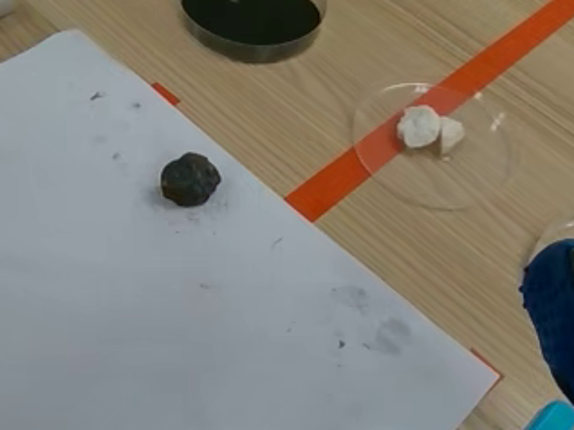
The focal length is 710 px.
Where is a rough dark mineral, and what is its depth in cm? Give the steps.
Pixel: (192, 177)
Opposite edges: (169, 200), (207, 161)
Size in pixels = √((207 - 169)² + (200 - 161)²) = 54 px
True size ≈ 2.6 cm
Depth = focal length · true size / size in pixels = 710 · 2.6 / 54 = 34.2 cm
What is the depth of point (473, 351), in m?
0.32
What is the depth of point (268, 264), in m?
0.33
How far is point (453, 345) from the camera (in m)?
0.32
